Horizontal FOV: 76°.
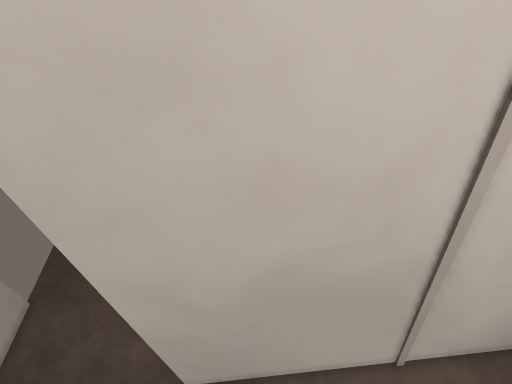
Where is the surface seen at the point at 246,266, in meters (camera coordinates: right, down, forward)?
(-0.018, 0.145, 0.640)

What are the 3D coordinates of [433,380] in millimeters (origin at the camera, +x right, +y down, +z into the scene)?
(546, 579, 1013)

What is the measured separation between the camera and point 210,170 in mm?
469

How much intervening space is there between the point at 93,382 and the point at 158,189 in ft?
3.392

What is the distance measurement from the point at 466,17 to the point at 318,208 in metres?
0.308

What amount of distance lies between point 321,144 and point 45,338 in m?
1.405

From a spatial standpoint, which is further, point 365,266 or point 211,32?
point 365,266

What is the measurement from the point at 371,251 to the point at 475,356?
0.749 meters

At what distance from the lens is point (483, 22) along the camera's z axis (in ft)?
1.151

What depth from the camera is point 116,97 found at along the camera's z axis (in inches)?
15.16

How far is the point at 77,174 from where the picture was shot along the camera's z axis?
1.509ft

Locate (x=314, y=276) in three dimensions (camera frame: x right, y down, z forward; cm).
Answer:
(12.1, 17.4, 67.9)

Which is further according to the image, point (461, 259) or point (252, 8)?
point (461, 259)

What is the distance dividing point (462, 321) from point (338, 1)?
0.896 meters

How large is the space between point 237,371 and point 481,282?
0.734 meters

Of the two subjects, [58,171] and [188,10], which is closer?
[188,10]

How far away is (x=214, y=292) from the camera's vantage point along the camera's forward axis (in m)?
0.700

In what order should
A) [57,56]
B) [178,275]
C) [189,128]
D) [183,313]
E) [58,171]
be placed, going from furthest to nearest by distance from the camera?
[183,313], [178,275], [58,171], [189,128], [57,56]

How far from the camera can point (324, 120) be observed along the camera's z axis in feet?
1.388

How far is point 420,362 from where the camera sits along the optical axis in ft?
3.454

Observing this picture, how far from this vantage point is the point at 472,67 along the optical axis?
1.263ft

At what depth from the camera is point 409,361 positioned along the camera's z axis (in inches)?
41.70

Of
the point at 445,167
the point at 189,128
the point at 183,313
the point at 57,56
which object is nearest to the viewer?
the point at 57,56
